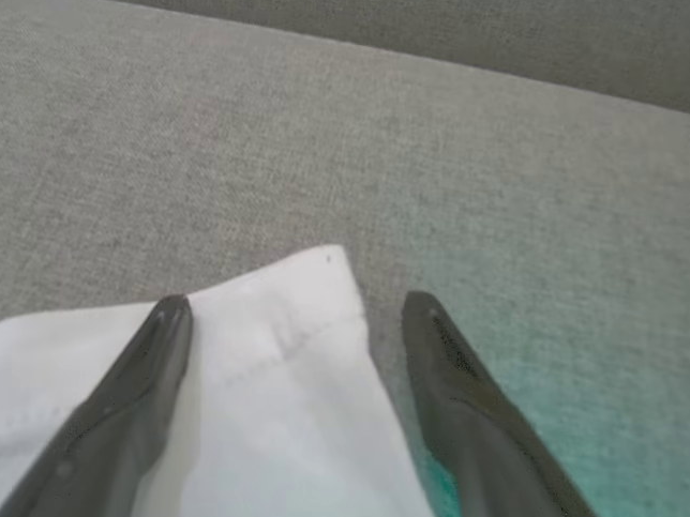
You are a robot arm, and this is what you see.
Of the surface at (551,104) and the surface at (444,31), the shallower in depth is the surface at (551,104).
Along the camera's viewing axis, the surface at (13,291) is 9.1 cm out.
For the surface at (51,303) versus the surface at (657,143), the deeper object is the surface at (657,143).
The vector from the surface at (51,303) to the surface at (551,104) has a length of 12.8 cm.
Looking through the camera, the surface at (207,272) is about 9.9 cm away.
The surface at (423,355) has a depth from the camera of 9.0 cm.
